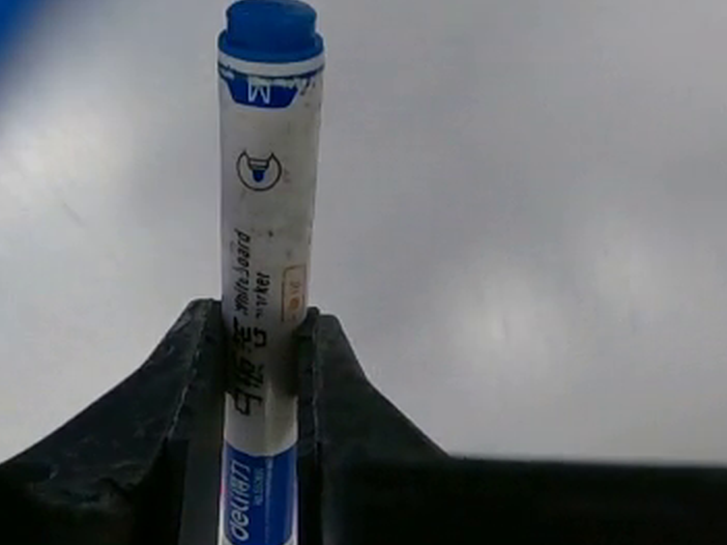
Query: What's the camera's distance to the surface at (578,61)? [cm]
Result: 32.5 cm
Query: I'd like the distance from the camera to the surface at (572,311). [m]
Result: 0.349 m
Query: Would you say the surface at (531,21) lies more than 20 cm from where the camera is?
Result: yes
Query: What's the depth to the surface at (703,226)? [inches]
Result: 13.9 in
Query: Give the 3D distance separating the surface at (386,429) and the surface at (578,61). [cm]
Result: 26.9 cm
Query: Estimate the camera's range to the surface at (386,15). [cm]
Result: 30.5 cm
